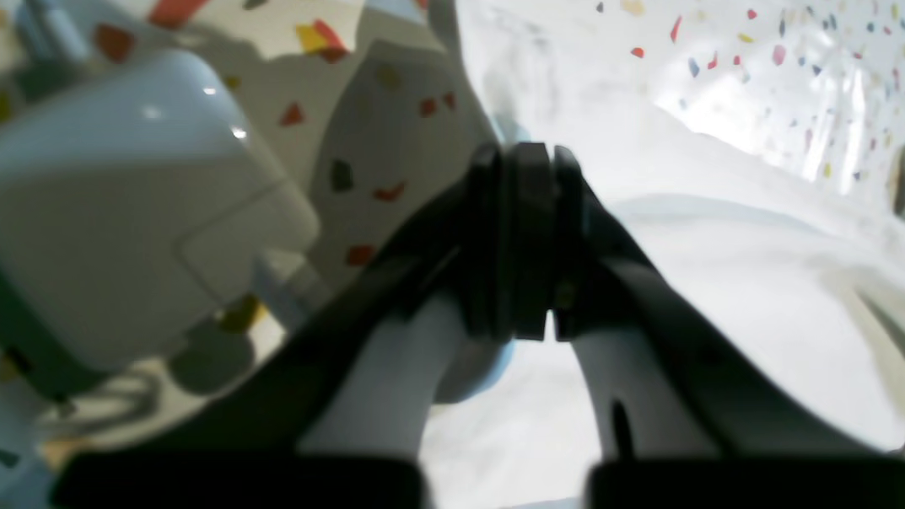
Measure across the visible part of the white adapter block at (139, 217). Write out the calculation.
Real size ~ 5.5 cm
Endpoints: (52, 98), (209, 314)
Size in pixels = sqrt((209 - 52)**2 + (314 - 98)**2) = 267 px
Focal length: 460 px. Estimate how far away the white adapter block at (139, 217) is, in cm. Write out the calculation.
Depth = focal length * real size / size in pixels = 460 * 5.5 / 267 = 9.5 cm
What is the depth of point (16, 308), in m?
0.107
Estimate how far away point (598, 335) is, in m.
0.087
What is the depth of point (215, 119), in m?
0.102
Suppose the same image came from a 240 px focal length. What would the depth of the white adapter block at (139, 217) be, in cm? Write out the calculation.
Depth = focal length * real size / size in pixels = 240 * 5.5 / 267 = 4.9 cm
